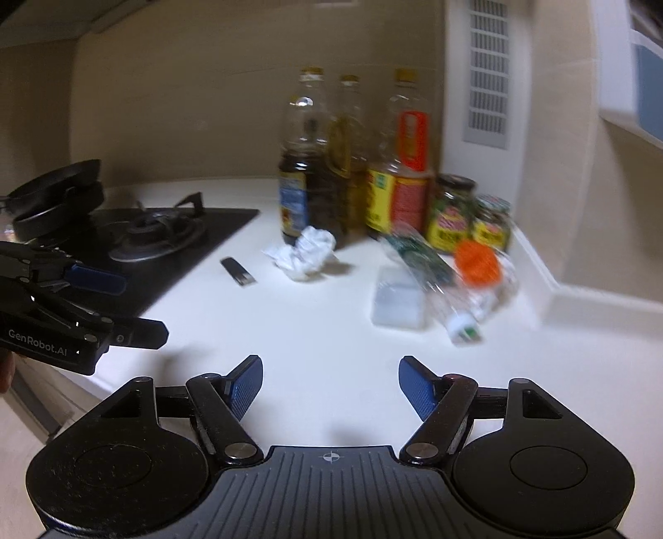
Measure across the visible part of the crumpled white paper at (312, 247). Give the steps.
Physical span ≈ 8.2 cm
Edge pixels: (280, 268), (332, 235)
Span in the image = sqrt((332 - 280)^2 + (268 - 235)^2) = 62 px
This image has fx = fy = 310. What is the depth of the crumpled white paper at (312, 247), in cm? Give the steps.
Depth = focal length * physical span / span in the image = 310 * 8.2 / 62 = 41.0 cm
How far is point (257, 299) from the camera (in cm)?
38.1
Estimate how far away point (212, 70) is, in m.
0.59
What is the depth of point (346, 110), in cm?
47.8
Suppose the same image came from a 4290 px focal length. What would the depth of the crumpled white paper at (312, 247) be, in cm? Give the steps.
Depth = focal length * physical span / span in the image = 4290 * 8.2 / 62 = 567.4 cm
